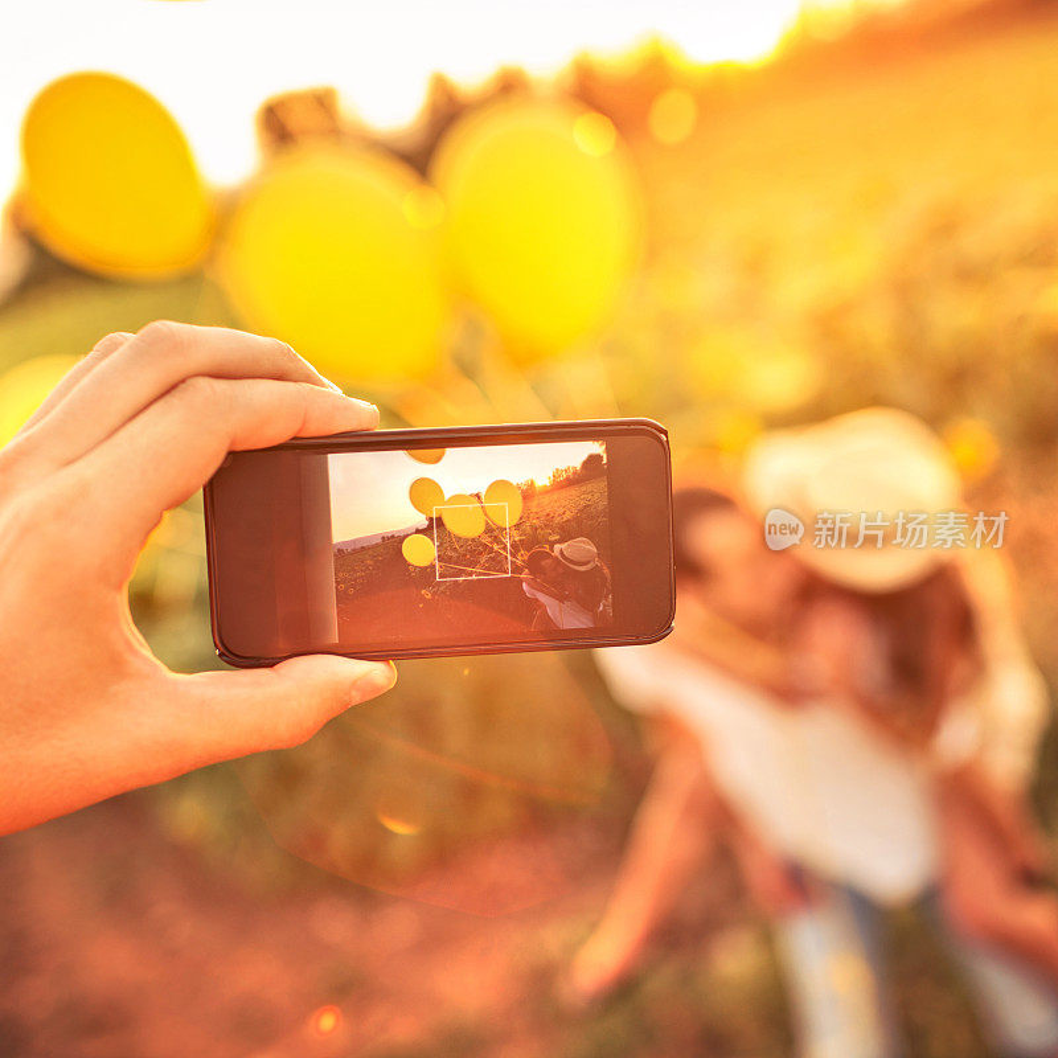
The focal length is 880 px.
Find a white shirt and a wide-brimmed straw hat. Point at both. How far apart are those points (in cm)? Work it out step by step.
White shirt: at (796, 773), depth ≈ 136.4 cm
Wide-brimmed straw hat: at (857, 487), depth ≈ 120.9 cm
Gap across the image ≈ 43.5 cm
Depth gap = 136.4 - 120.9 = 15.5 cm
Distance = sqrt(gap across the image^2 + depth gap^2) = sqrt(43.5^2 + 15.5^2) = 46.2 cm
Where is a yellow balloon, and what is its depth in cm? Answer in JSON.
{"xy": [540, 218], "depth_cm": 119.8}
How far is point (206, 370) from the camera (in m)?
0.59
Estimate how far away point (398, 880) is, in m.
1.64
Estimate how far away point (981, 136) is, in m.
1.50
